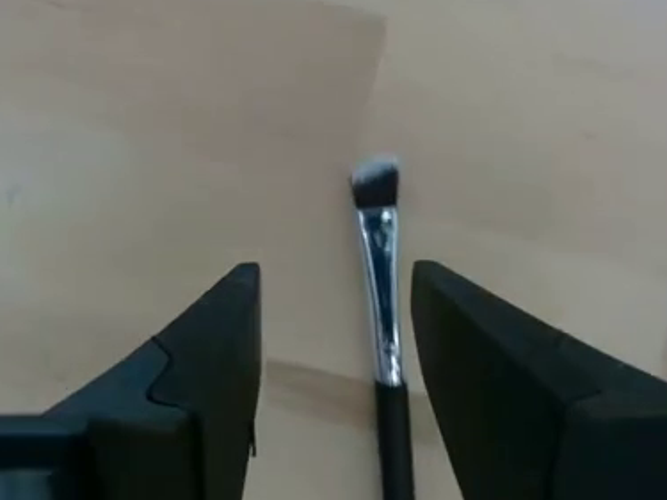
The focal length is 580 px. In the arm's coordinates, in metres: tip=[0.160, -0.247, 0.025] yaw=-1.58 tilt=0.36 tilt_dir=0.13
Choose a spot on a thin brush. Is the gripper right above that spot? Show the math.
Thin brush: at (376, 173)
Going straight down, the gripper lands at: (342, 266)
Error right in the image: about 0.008 m
Error up in the image: about 0.023 m
Image right, in the arm's axes = (cos(yaw), sin(yaw)) = (cos(-1.58), sin(-1.58)) = (-0.009, -1.000)
Image up, in the arm's axes = (-sin(yaw), cos(yaw)) = (1.000, -0.009)
Move = error right * image right + error up * image up = 0.008 * (-0.009, -1.000) + 0.023 * (1.000, -0.009) = (0.023, -0.008) m
New position = tip + move = (0.160, -0.247) + (0.023, -0.008) = (0.183, -0.255) m
Length of the move = sqrt(0.023^2 + (-0.008)^2) = 0.024 m
Lined up (within 0.02 m)? 0.024 >= 0.02, so no
